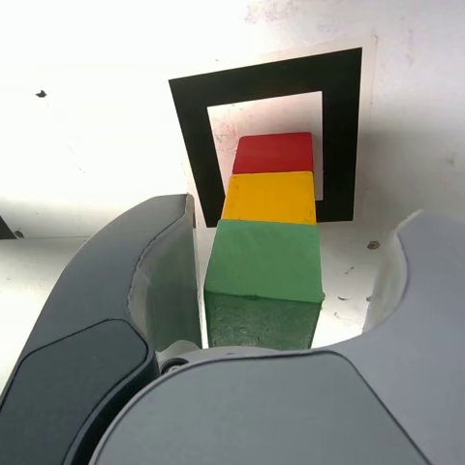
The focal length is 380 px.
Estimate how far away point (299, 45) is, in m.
0.182
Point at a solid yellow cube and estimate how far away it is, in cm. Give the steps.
Pixel: (281, 198)
Edge pixels: (227, 192), (314, 198)
Apparent size = √((314 - 227)² + (198 - 192)²) = 87 px
True size ≈ 3.9 cm
Depth = focal length × true size / apparent size = 380 × 3.9 / 87 = 17.0 cm
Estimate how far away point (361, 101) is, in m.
0.194
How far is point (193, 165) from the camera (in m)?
0.239
